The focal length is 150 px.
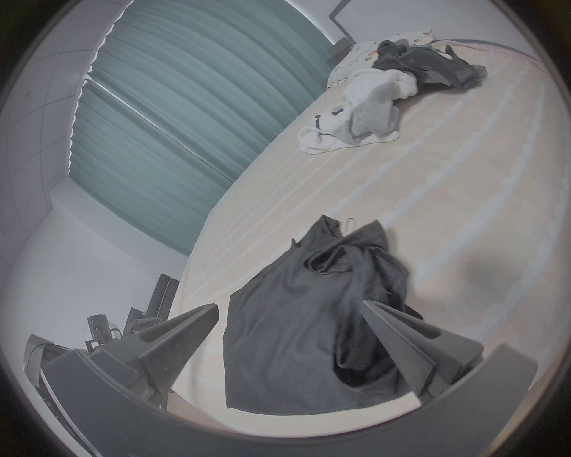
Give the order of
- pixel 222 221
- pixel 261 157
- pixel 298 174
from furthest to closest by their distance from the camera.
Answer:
pixel 261 157 → pixel 222 221 → pixel 298 174

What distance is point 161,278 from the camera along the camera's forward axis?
1.769m

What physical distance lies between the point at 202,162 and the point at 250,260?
5.064 feet

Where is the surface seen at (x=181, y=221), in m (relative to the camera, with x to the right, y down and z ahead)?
(-1.434, -0.104, 1.878)

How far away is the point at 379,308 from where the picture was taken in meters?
0.074

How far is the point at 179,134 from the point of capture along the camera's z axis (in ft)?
3.921

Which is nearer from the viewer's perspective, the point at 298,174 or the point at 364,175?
the point at 364,175

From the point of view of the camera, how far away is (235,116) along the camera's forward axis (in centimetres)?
119.2

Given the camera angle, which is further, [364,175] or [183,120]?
[183,120]

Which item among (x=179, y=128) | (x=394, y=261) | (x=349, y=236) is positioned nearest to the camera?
(x=394, y=261)

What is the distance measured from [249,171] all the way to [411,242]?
42.36 inches

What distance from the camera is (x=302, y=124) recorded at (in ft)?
2.344

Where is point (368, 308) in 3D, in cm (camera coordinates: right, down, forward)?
(5.0, 4.8, 7.9)

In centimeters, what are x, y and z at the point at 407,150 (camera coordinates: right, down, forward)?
(19.2, -12.2, 18.6)

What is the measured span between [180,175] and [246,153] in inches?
31.67

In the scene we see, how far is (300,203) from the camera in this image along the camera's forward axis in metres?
0.333

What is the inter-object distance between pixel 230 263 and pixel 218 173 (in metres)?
1.421

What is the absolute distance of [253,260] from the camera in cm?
35.3

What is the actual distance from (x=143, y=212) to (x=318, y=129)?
2.384m

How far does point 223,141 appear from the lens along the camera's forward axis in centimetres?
133.3

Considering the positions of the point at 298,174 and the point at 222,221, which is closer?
the point at 298,174

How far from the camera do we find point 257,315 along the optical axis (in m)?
0.217

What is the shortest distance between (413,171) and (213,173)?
1751 mm
